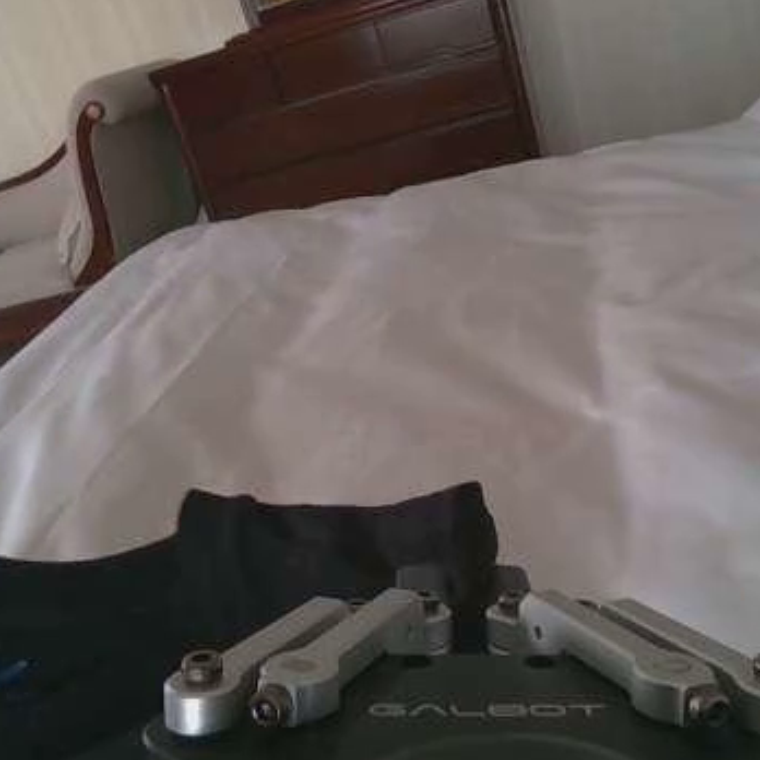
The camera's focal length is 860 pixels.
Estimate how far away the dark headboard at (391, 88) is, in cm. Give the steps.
True span ≈ 112.3 cm
Opposite edges: (182, 139), (515, 58)
Span in pixels = √((515 − 182)² + (139 − 58)²) = 343 px
Depth = focal length × true span / span in pixels = 860 × 112.3 / 343 = 281.6 cm
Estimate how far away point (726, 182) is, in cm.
89.8
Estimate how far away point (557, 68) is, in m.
2.999
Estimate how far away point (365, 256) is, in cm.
97.8
